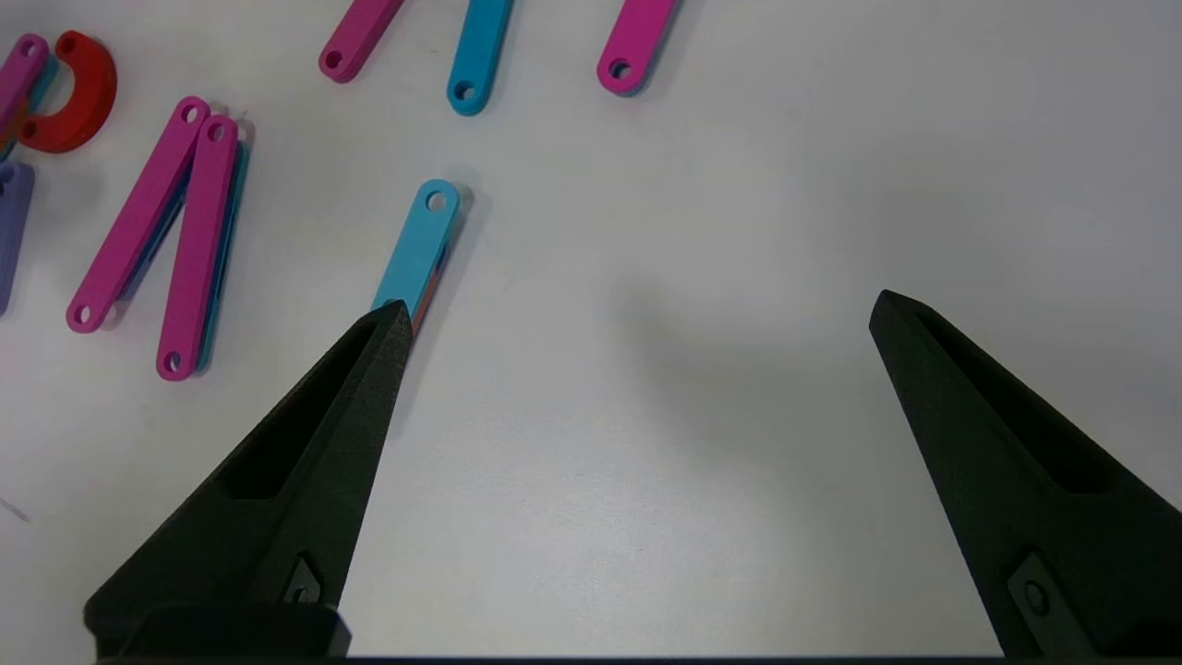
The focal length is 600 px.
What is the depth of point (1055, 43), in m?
0.227
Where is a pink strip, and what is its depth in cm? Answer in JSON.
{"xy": [137, 220], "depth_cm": 29.2}
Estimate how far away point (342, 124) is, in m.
0.289
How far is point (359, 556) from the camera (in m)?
0.259
